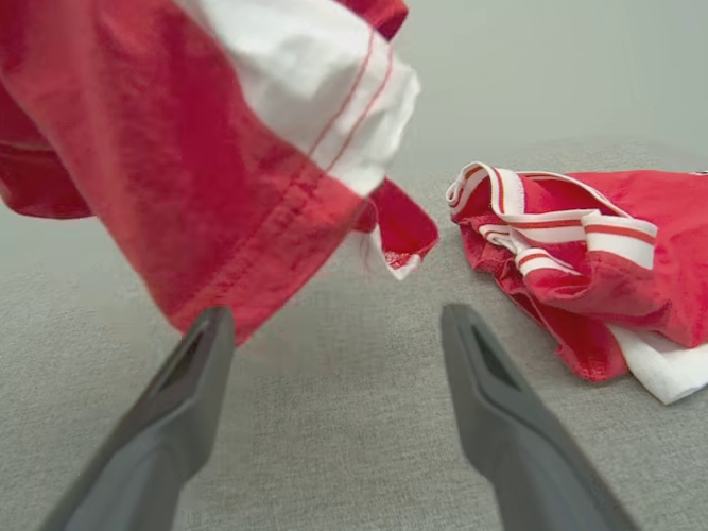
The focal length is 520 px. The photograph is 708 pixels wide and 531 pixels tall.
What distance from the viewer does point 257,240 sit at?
0.120m

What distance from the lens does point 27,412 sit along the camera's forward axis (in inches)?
10.63

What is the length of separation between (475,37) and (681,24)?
0.304m

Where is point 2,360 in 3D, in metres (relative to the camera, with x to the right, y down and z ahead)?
(-0.224, 0.061, 0.314)

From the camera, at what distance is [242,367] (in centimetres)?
27.6

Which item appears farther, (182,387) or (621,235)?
(621,235)

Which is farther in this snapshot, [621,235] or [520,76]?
[520,76]

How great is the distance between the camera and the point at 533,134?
0.818m

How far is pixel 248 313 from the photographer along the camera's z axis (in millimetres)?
126

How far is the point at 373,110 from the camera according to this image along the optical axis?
11.0 cm

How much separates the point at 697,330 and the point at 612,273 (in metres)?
0.068

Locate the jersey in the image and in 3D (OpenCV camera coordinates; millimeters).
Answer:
(700,258), at (169, -3, 264)

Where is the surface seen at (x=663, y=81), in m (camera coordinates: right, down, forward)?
(0.462, -0.275, 0.808)

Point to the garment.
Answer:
[149,90]

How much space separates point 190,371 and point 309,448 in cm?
15.6

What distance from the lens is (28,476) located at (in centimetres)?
23.6

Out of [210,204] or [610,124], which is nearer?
[210,204]

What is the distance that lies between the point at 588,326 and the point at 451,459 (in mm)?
86

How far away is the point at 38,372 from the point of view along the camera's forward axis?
298mm
